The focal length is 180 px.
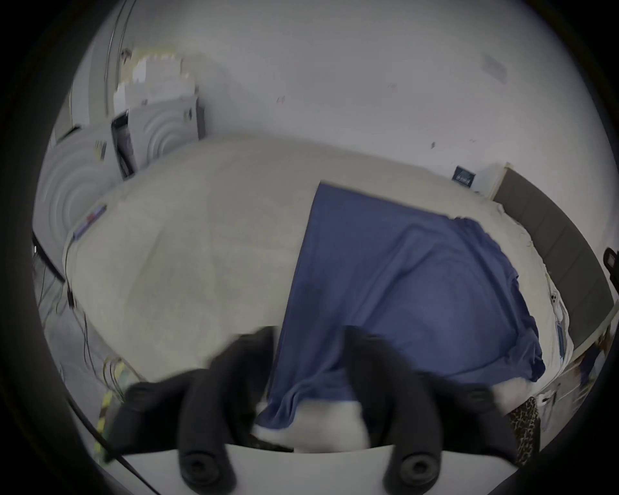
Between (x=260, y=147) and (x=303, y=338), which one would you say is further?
(x=260, y=147)

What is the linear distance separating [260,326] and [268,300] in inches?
1.50

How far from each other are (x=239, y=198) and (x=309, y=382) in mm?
394

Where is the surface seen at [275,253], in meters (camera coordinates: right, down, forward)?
(-0.057, 0.009, 0.295)

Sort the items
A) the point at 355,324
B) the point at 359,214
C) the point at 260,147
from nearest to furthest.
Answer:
the point at 355,324, the point at 359,214, the point at 260,147

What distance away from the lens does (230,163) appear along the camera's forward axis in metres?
0.577

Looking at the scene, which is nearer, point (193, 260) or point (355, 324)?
point (355, 324)

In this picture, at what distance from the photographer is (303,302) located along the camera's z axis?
0.238 m

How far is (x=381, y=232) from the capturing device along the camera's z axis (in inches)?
14.39

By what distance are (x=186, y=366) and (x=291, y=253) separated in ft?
0.752

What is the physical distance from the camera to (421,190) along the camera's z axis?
605mm

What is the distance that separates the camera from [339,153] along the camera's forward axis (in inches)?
31.62

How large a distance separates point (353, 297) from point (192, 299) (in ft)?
0.756

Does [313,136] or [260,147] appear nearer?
[260,147]

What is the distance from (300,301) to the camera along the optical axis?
0.239 meters

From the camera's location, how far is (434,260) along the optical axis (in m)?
0.326

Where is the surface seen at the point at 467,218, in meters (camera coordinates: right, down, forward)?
(0.499, -0.096, 0.433)

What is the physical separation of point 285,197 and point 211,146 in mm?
700

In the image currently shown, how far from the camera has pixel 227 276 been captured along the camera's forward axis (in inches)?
9.93

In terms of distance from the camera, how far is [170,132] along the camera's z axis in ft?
2.440

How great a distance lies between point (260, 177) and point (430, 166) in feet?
3.571

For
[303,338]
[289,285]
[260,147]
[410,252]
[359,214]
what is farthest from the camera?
[260,147]

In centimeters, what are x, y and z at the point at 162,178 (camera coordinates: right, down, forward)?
(-53.0, -24.9, 48.2)
